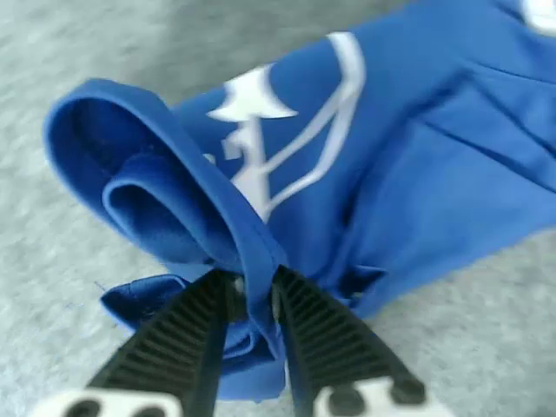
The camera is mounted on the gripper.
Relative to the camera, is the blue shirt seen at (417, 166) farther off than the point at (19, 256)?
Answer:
nope
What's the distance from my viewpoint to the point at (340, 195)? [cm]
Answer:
18.2 cm
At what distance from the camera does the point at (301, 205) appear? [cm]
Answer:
18.1 cm
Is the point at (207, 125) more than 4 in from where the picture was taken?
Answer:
yep
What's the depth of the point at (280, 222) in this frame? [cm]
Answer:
18.2 cm
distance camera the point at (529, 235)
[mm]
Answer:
197 mm
